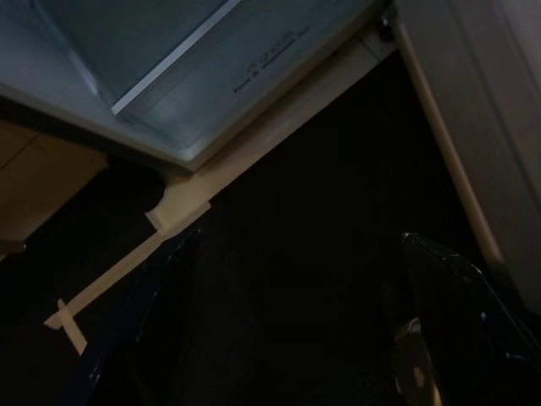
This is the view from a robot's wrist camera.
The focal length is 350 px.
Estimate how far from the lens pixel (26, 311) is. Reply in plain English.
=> Pixel (26, 311) sits about 502 mm away.
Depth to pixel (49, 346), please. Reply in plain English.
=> Close to 494 mm.
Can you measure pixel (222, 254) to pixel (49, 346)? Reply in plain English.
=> 294 mm
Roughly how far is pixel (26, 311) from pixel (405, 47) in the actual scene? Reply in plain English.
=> About 631 mm, straight-line.
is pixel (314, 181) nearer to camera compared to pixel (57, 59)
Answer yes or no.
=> No
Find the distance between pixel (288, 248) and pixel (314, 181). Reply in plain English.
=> 93 mm or so.
